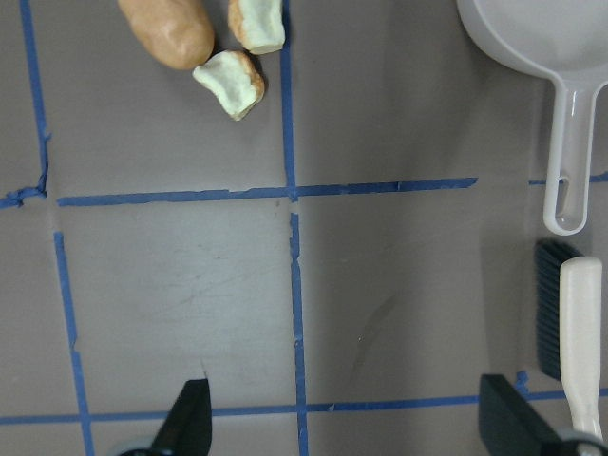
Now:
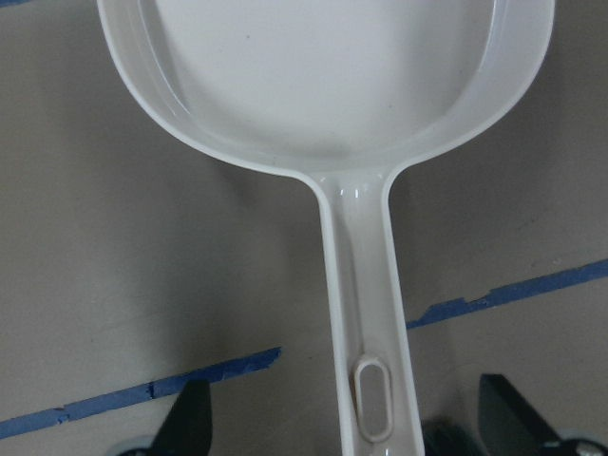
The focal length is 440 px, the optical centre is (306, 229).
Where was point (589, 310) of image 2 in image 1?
out of view
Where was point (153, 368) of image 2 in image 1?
[404, 173]
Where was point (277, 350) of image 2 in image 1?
[475, 179]
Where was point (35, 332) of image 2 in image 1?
[343, 136]
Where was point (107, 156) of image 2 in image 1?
[412, 39]
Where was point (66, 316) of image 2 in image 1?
[363, 131]
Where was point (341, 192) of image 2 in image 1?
[573, 89]
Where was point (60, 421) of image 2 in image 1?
[344, 191]
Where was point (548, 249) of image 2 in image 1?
out of view
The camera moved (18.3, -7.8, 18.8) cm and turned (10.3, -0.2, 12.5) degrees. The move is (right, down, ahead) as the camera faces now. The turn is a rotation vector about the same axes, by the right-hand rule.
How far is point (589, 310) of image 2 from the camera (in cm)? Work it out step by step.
Same point in image 1: out of view, so can't triangulate
Estimated depth: about 26.2 cm
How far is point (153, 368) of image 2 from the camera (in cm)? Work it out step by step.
Same point in image 1: (404, 173)
Lens distortion: small
Without the rotation = (404, 173) rotated by (-10.3, 0.2, -12.5) degrees = (399, 232)
Disparity in x = 399 - 153 = 246 px
Pixels from centre = 399 - 306 = 93 px
Depth = (focal length * move right - pixels from centre * move ahead) / disparity = (440 * 18.3 - 93 * 18.8) / 246 = (8052 - 1748.4) / 246 = 6303.6 / 246 = 25.6 cm
